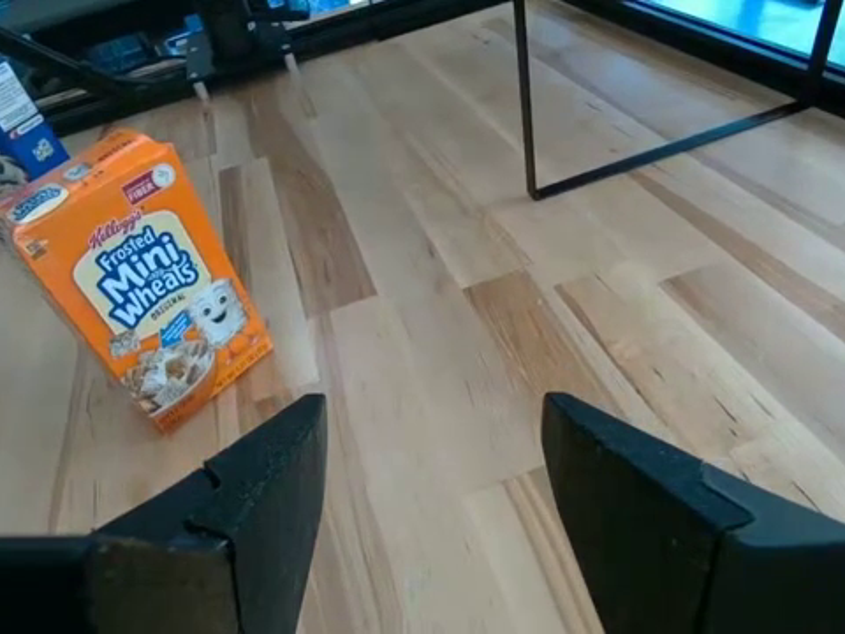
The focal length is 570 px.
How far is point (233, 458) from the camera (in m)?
0.077
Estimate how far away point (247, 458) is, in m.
0.077
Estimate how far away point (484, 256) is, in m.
0.339
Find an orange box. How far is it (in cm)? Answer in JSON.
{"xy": [108, 231], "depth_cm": 23.2}
